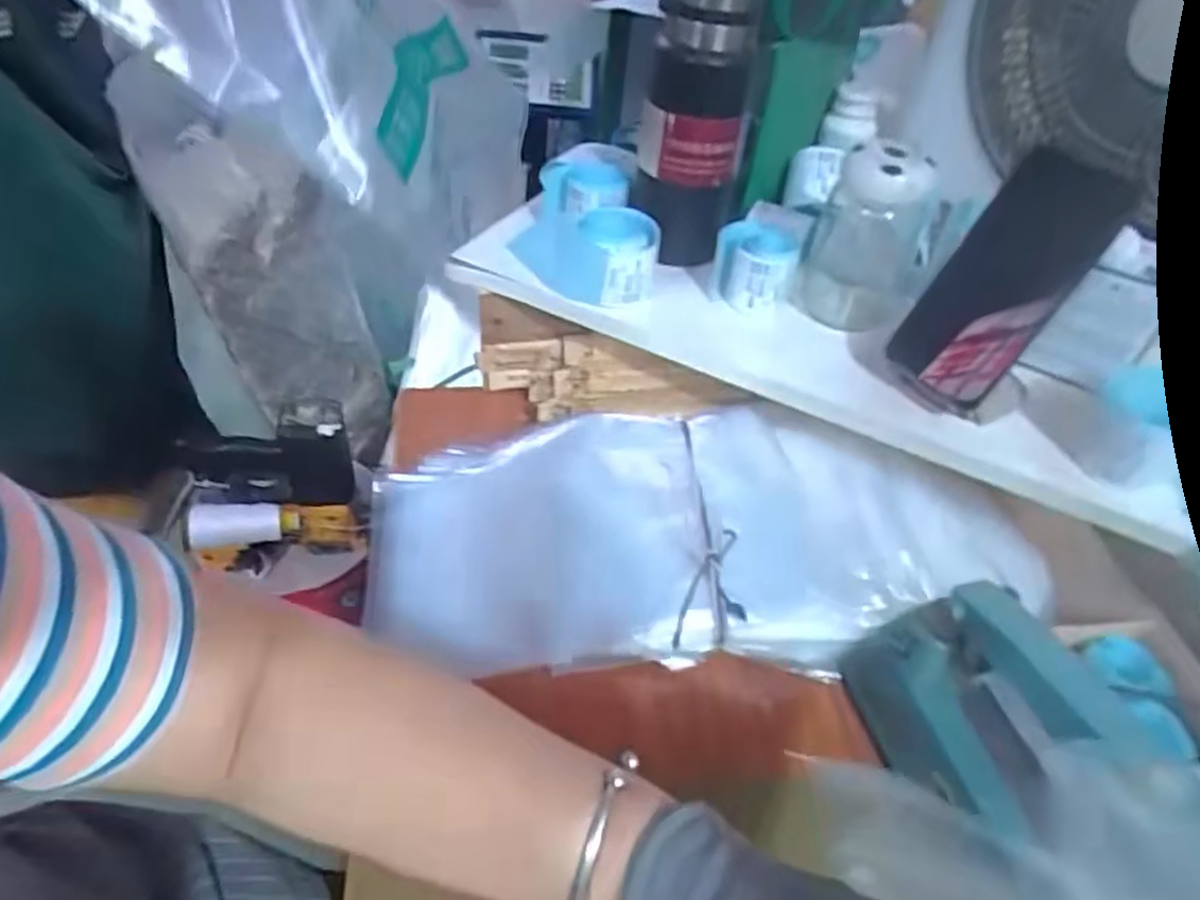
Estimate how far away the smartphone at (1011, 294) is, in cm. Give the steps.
Edges: (1099, 168), (927, 396)
Physical size parallel to the image plane ≈ 18.6 cm
Size in the image = √((1099 - 927)² + (396 - 168)²) = 286 px
Focal length ≈ 750 px
Depth = focal length × physical size / size in the image = 750 × 18.6 / 286 = 48.8 cm
